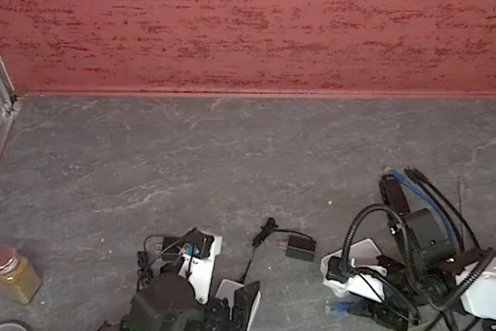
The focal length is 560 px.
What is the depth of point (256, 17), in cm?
110.7
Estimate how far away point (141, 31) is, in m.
1.137
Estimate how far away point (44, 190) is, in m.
1.074
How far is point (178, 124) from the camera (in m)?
1.196
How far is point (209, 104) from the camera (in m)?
1.232
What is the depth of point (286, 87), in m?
1.264
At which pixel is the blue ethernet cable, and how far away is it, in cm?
(397, 174), 109.8 cm
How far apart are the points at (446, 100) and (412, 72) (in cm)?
10.6
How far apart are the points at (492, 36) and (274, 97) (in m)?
0.475
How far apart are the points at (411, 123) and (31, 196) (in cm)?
79.7
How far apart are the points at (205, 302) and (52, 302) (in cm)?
33.2
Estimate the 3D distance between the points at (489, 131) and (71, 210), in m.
0.874
